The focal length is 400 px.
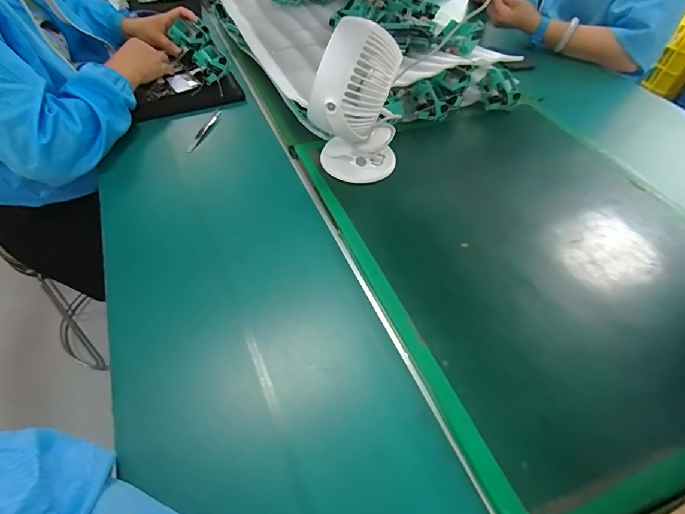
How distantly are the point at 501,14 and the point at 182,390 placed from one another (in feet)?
3.154

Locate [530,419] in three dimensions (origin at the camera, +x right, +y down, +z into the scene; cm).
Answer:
(17.7, 15.4, 39.2)

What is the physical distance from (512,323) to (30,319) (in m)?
1.296

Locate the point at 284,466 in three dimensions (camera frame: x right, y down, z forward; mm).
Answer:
(-59, 209, 391)

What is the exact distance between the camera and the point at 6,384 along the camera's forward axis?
111.5 cm

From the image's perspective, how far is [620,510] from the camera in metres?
0.346

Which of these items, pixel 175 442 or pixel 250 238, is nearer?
pixel 175 442

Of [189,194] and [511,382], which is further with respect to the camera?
[189,194]

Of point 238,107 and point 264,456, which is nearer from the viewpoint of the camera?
point 264,456

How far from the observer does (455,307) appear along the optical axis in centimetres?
47.8

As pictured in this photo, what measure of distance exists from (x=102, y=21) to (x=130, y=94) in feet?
0.847

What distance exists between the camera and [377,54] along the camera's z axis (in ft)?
1.574

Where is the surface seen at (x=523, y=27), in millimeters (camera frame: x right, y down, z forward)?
(391, -501, 900)

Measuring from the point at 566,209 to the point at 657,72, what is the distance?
980 mm

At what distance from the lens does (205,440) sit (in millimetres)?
380

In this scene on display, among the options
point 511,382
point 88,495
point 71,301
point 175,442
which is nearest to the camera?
point 88,495

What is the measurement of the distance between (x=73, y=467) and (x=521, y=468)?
37.9 cm

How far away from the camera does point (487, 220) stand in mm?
610

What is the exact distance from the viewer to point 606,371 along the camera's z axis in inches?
17.31

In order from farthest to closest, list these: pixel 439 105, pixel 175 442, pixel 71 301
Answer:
pixel 71 301 → pixel 439 105 → pixel 175 442

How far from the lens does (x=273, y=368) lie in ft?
1.395

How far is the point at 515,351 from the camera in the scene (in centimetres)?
44.2

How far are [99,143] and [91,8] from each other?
0.361m
